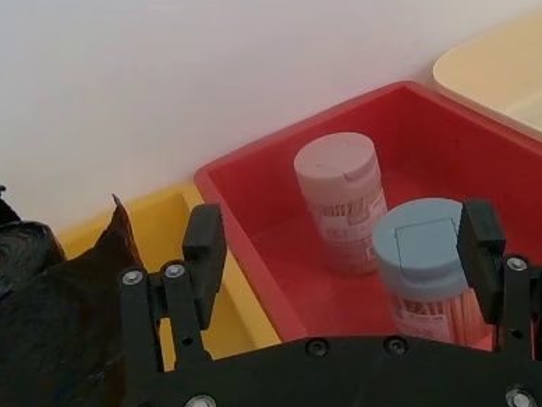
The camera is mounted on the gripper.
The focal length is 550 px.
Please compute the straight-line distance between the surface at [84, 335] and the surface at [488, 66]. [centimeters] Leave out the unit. 40.7
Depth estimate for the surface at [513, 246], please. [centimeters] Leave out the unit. 34.7
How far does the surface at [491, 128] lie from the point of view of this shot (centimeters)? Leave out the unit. 34.7
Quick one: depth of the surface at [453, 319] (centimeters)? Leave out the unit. 25.8
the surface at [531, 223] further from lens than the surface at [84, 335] Yes.
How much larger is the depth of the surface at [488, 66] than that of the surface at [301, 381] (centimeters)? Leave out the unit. 34.9
